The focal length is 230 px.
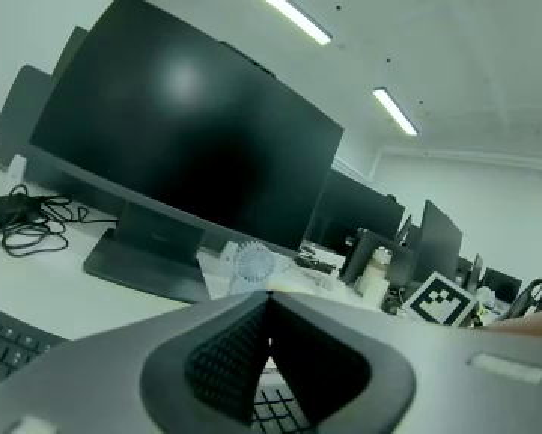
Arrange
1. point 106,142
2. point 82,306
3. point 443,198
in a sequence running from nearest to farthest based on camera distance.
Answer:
point 82,306
point 106,142
point 443,198

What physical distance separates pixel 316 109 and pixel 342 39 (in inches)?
127.67

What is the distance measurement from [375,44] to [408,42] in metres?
0.46

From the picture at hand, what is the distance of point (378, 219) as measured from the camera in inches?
45.62

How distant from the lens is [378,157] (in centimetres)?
453.3

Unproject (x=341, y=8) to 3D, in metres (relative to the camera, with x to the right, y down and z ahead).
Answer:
(0.919, -2.578, 2.068)

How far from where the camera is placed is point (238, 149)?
389 millimetres

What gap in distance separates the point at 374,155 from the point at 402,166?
665 mm

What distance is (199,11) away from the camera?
2428 mm

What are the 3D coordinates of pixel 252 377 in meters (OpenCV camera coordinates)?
(-0.008, 0.077, 0.100)

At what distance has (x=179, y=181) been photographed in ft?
1.17

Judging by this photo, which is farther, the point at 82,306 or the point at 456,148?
the point at 456,148

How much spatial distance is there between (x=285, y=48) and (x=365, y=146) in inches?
98.92

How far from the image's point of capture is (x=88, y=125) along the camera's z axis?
0.886ft

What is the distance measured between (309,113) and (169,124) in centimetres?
28.1

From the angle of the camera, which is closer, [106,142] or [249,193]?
[106,142]

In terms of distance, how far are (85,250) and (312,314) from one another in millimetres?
399

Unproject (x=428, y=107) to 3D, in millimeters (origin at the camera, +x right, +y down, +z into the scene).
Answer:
(2719, -1765, 3145)

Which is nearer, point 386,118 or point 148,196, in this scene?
point 148,196

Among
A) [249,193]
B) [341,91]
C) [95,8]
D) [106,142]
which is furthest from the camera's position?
[341,91]

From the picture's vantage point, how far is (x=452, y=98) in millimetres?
2697

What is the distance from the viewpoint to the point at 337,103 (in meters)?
3.82

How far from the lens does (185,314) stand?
8.7 centimetres
